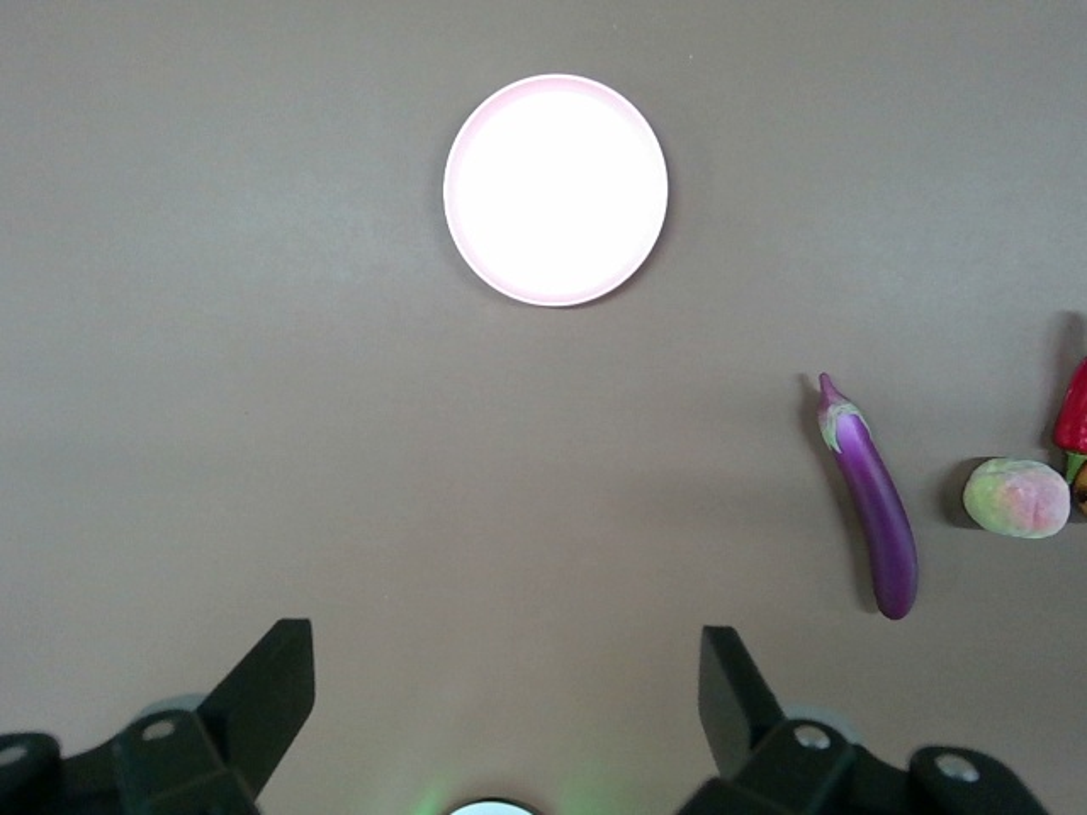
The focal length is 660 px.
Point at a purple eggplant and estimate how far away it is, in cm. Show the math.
Pixel: (892, 552)
Edge pixels: (836, 388), (908, 610)
Size in the image = sqrt((908 - 836)^2 + (610 - 388)^2) = 233 px
True size: about 22.5 cm
Depth = focal length * true size / size in the image = 660 * 22.5 / 233 = 63.7 cm
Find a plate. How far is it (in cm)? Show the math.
Pixel: (556, 174)
Edge pixels: (555, 75), (555, 306)
Size in the image = 306 - 75 = 231 px
True size: about 19.8 cm
Depth = focal length * true size / size in the image = 660 * 19.8 / 231 = 56.6 cm
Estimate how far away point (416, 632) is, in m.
0.685
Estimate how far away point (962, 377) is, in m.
0.616
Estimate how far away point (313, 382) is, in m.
0.645
